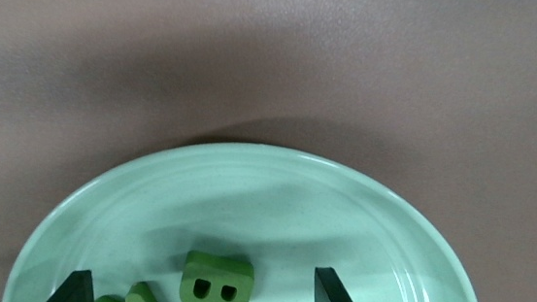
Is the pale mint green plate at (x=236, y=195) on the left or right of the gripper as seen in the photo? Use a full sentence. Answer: To line up with the pale mint green plate at (x=236, y=195), the gripper must shift right.
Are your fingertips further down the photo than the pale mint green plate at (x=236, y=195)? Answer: Yes.
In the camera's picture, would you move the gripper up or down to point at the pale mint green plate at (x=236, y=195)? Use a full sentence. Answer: In image space, the end effector points at the pale mint green plate at (x=236, y=195) after moving up.
